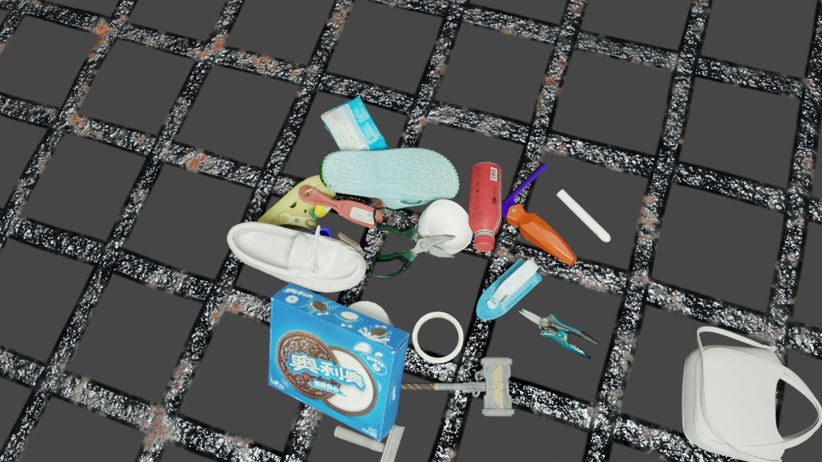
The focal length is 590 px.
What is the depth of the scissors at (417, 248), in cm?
108.1
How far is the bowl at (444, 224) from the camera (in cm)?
111.1
